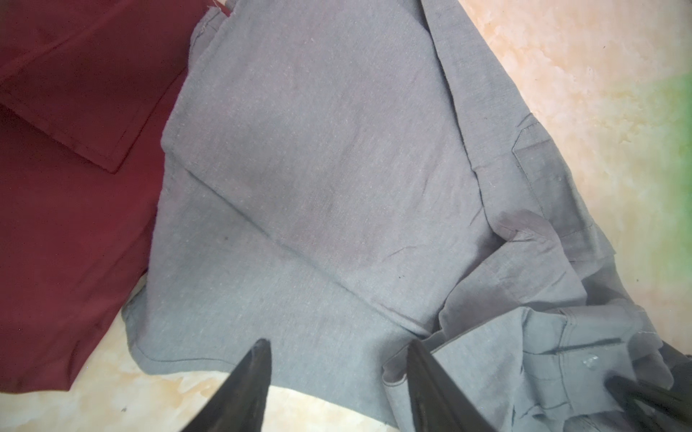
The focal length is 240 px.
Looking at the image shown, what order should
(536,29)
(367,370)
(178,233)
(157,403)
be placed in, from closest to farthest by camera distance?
(178,233) → (157,403) → (367,370) → (536,29)

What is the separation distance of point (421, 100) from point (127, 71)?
22.7 centimetres

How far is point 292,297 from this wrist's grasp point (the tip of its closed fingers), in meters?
0.109

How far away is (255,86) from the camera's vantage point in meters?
0.167

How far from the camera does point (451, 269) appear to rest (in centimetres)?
23.9

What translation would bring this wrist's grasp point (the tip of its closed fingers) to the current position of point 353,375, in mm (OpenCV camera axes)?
(15, 78, 115)

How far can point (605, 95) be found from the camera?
1.056ft

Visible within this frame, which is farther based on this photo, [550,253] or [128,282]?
[550,253]

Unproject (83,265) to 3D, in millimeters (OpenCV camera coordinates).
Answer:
(-141, 26, 134)

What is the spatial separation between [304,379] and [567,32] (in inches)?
18.83

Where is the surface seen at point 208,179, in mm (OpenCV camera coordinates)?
(-74, -20, 140)

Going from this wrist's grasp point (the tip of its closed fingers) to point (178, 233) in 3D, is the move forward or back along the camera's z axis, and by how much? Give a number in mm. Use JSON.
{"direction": "forward", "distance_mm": 47}

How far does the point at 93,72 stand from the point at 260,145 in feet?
0.302

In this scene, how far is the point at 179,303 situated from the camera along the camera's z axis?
159 millimetres

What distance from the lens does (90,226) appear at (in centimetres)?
13.7

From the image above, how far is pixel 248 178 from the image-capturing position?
0.543 ft

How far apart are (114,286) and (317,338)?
0.140 m

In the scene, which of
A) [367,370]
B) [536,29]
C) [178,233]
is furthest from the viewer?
[536,29]

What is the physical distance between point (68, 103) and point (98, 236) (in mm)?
69

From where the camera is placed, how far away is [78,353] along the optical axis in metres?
0.152

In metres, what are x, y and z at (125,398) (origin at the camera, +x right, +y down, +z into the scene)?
(-0.144, 0.117, 0.165)

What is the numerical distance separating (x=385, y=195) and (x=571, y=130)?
10.73 inches

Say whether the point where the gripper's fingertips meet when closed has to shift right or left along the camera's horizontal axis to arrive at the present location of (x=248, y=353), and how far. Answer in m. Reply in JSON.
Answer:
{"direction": "left", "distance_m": 0.030}

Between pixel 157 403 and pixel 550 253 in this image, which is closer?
pixel 157 403

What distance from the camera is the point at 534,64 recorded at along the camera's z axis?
0.938 ft

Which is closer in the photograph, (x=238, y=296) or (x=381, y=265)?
(x=238, y=296)

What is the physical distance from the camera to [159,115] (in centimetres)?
16.1
